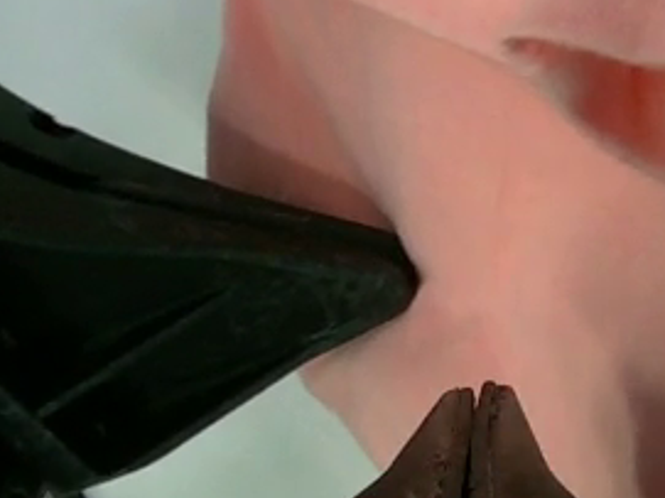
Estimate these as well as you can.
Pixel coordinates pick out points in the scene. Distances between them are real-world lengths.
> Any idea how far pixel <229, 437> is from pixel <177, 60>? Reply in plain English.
It's about 14.2 cm.
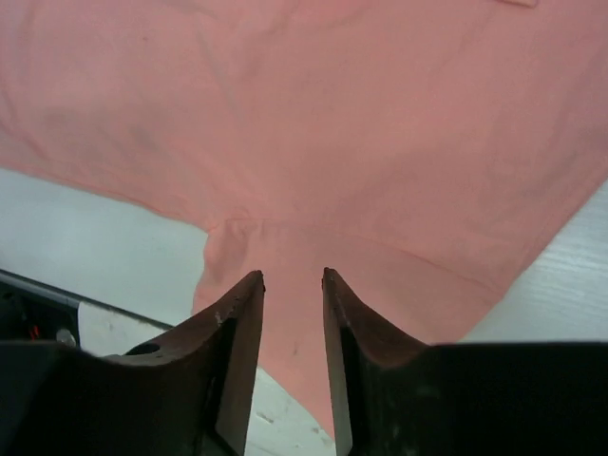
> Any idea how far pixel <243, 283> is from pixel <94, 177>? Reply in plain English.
It's about 29.9 cm.
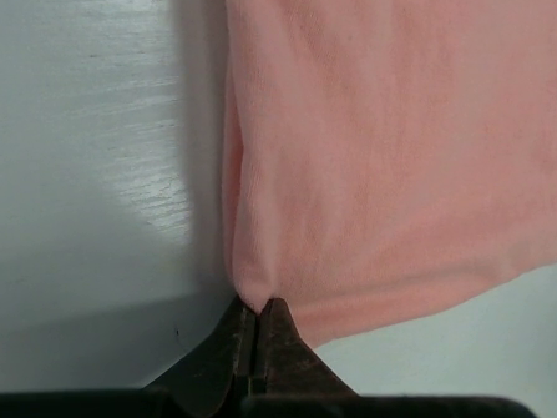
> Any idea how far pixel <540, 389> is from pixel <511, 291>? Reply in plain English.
It's about 10.3 cm.
